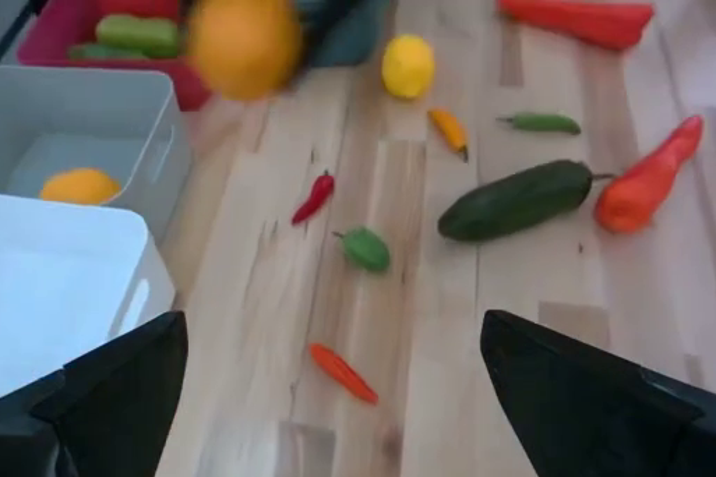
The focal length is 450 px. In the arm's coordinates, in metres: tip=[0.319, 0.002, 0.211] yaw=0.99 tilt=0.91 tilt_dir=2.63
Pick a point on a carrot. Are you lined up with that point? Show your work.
Carrot: pixel (334, 364)
Where the gripper would land if lowered straight down: (339, 461)
Gap right in the picture ~ 0.000 m
Gap up in the picture ~ 0.060 m
Picture right, in the arm's axes = (cos(yaw), sin(yaw)) = (cos(0.99), sin(0.99)) = (0.549, 0.836)
Picture up, in the arm's axes = (-sin(yaw), cos(yaw)) = (-0.836, 0.549)
Move = gap right * picture right + gap up * picture up = 0.000 * (0.549, 0.836) + 0.060 * (-0.836, 0.549) = (-0.050, 0.033) m
New position = tip + move = (0.319, 0.002) + (-0.050, 0.033) = (0.269, 0.035) m
Distance to move = sqrt((-0.050)**2 + 0.033**2) = 0.060 m
Lined up (within 0.02 m)? 0.060 >= 0.02, so no
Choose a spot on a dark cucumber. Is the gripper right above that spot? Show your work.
Dark cucumber: pixel (510, 204)
Where the gripper would land if lowered straight down: (339, 461)
Gap right in the picture ~ 0.138 m
Gap up in the picture ~ 0.171 m
Picture right, in the arm's axes = (cos(yaw), sin(yaw)) = (cos(0.99), sin(0.99)) = (0.549, 0.836)
Picture up, in the arm's axes = (-sin(yaw), cos(yaw)) = (-0.836, 0.549)
Move = gap right * picture right + gap up * picture up = 0.138 * (0.549, 0.836) + 0.171 * (-0.836, 0.549) = (-0.067, 0.209) m
New position = tip + move = (0.319, 0.002) + (-0.067, 0.209) = (0.252, 0.211) m
Distance to move = sqrt((-0.067)**2 + 0.209**2) = 0.219 m
Lined up (within 0.02 m)? 0.219 >= 0.02, so no
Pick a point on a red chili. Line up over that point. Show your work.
Red chili: pixel (324, 183)
Where the gripper would land if lowered straight down: (339, 461)
Gap right in the picture ~ -0.001 m
Gap up in the picture ~ 0.218 m
Picture right, in the arm's axes = (cos(yaw), sin(yaw)) = (cos(0.99), sin(0.99)) = (0.549, 0.836)
Picture up, in the arm's axes = (-sin(yaw), cos(yaw)) = (-0.836, 0.549)
Move = gap right * picture right + gap up * picture up = -0.001 * (0.549, 0.836) + 0.218 * (-0.836, 0.549) = (-0.183, 0.119) m
New position = tip + move = (0.319, 0.002) + (-0.183, 0.119) = (0.136, 0.121) m
Distance to move = sqrt((-0.183)**2 + 0.119**2) = 0.218 m
Lined up before the move (within 0.02 m)? 0.218 >= 0.02, so no
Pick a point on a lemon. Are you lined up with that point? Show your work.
Lemon: pixel (408, 60)
Where the gripper would land if lowered straight down: (339, 461)
Gap right in the picture ~ 0.081 m
Gap up in the picture ~ 0.327 m
Picture right, in the arm's axes = (cos(yaw), sin(yaw)) = (cos(0.99), sin(0.99)) = (0.549, 0.836)
Picture up, in the arm's axes = (-sin(yaw), cos(yaw)) = (-0.836, 0.549)
Move = gap right * picture right + gap up * picture up = 0.081 * (0.549, 0.836) + 0.327 * (-0.836, 0.549) = (-0.229, 0.247) m
New position = tip + move = (0.319, 0.002) + (-0.229, 0.247) = (0.090, 0.249) m
Distance to move = sqrt((-0.229)**2 + 0.247**2) = 0.337 m
Lined up (within 0.02 m)? 0.337 >= 0.02, so no
